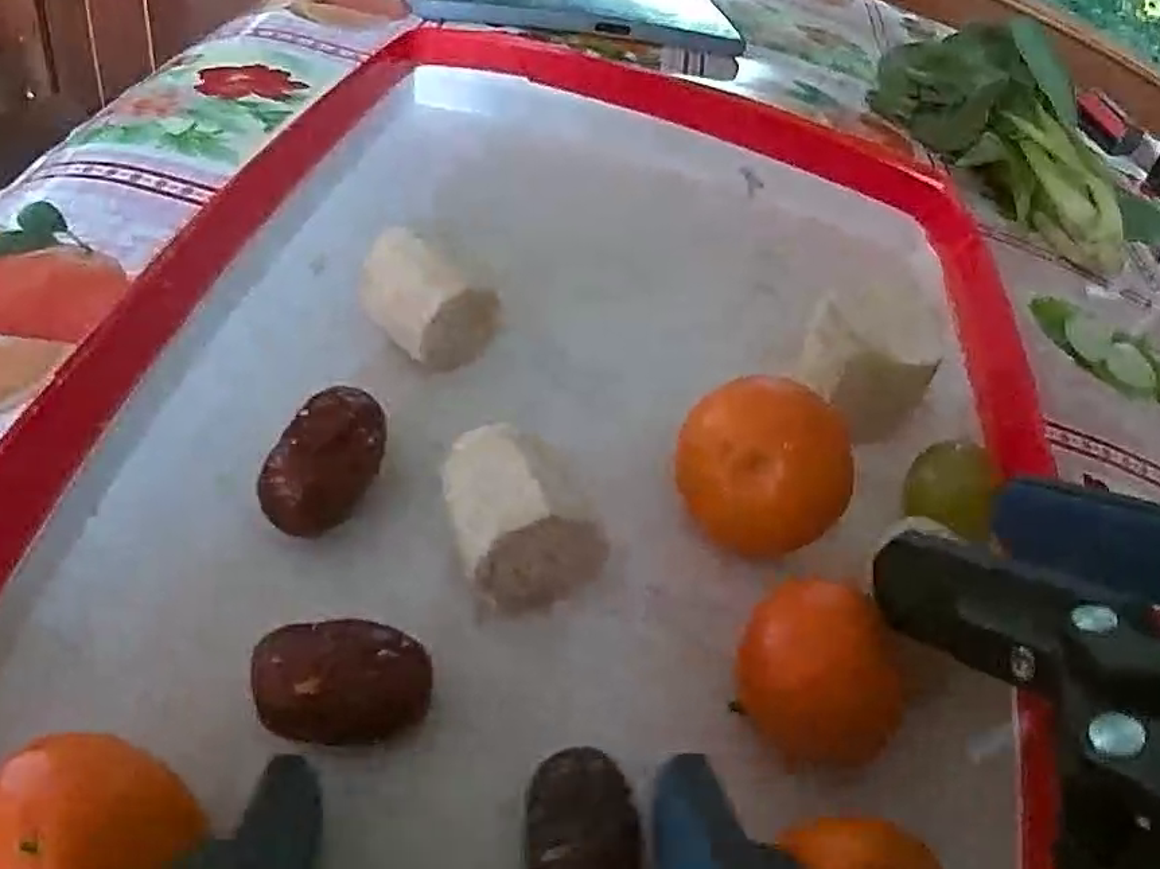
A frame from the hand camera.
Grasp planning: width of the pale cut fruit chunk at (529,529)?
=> Roughly 23 mm
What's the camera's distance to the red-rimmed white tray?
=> Roughly 232 mm
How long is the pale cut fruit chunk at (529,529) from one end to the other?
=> Roughly 34 mm
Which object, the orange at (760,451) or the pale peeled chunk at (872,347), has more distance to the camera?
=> The pale peeled chunk
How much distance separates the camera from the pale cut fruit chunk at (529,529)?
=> Roughly 136 mm
